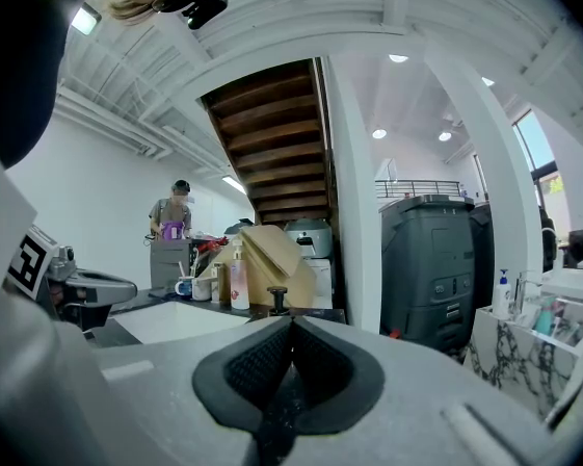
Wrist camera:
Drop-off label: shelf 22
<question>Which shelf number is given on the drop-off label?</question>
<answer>Shelf 22</answer>
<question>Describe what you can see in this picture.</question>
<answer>Dark gripper fingers reach over a pale surface, with bottles and cardboard beyond them, the underside of a staircase, a large dark bin, and a person standing in the background.</answer>
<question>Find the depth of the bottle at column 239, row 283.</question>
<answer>0.54 m.</answer>
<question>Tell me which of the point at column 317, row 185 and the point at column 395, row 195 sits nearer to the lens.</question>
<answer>The point at column 317, row 185.</answer>
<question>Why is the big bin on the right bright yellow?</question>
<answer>The big bin isn't yellow; it is a dark grey-green colour.</answer>
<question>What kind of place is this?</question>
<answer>It is an indoor room with white walls, a high white ceiling and a staircase.</answer>
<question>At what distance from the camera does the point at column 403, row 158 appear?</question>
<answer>4.70 m.</answer>
